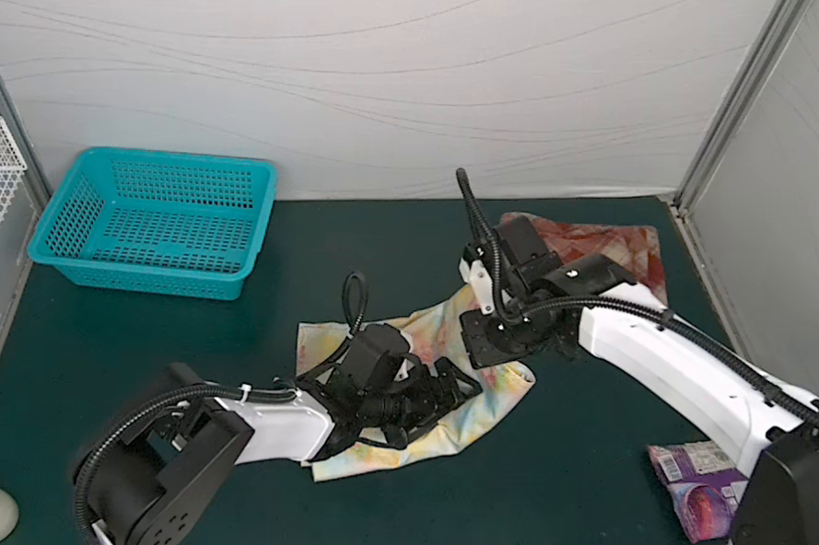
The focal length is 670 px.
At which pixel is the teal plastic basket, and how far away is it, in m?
(151, 223), 1.205 m
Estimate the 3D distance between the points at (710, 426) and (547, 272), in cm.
21.5
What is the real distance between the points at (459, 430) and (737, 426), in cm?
44.4
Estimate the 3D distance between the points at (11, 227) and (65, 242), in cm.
13.6
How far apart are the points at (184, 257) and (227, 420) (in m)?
0.673
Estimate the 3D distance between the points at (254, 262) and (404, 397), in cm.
33.9
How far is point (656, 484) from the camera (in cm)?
90.2
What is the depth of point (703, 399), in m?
0.512
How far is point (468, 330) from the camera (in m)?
0.781
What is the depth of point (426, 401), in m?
0.820
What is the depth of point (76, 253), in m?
1.131
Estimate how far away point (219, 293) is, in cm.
106.7
